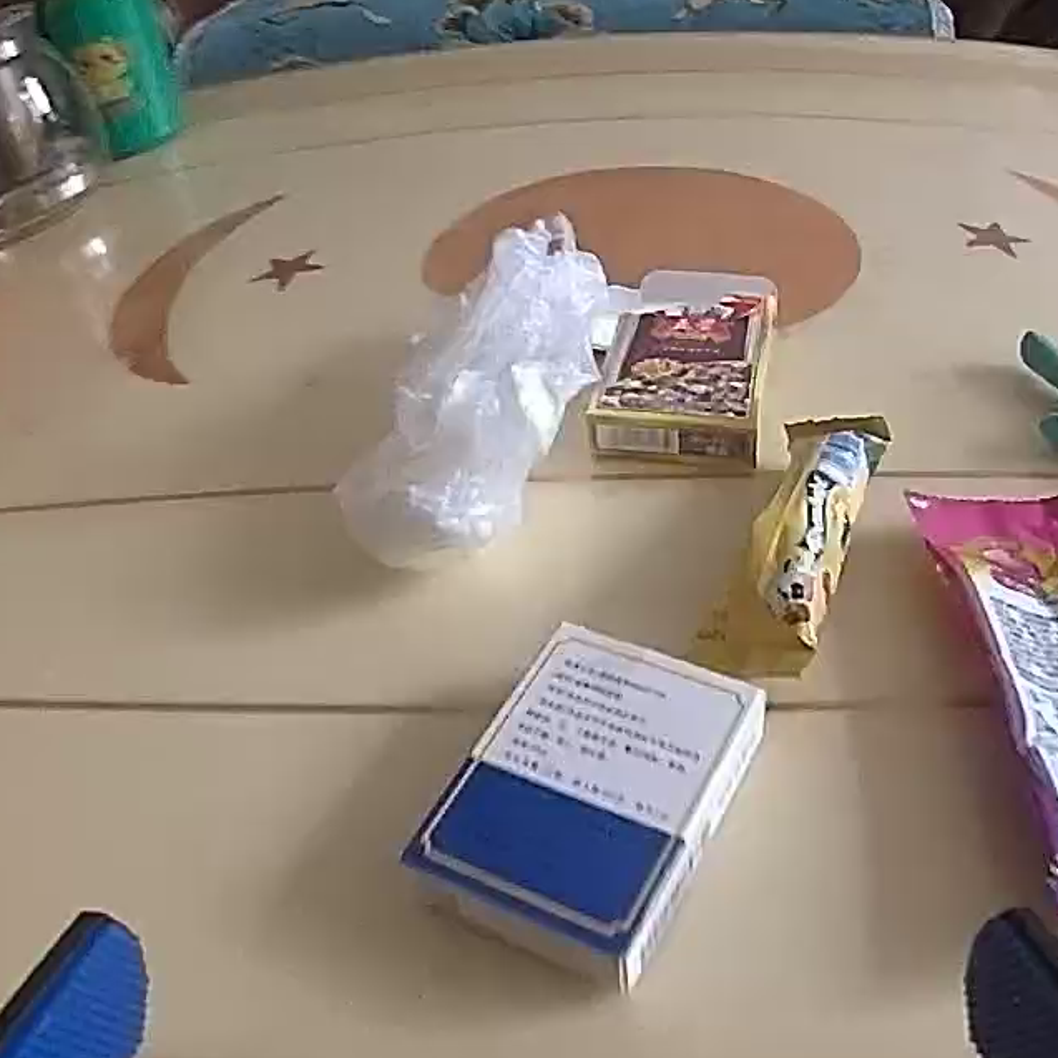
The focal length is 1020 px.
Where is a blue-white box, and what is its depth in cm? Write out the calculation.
Location: (587, 804)
Opposite edges: (480, 735), (702, 852)
Span in pixels = √((702 − 480)² + (852 − 735)²) = 251 px
Actual span ≈ 6.4 cm
Distance = focal length × actual span / span in pixels = 1020 × 6.4 / 251 = 26.0 cm
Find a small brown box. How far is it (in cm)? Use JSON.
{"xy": [683, 369], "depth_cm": 36.2}
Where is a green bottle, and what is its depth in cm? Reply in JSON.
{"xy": [105, 29], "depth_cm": 59.0}
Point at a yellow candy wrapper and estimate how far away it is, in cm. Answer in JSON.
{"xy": [808, 543], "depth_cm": 28.7}
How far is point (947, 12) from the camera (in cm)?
97.0
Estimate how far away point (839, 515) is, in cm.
30.4
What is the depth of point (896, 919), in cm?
23.9
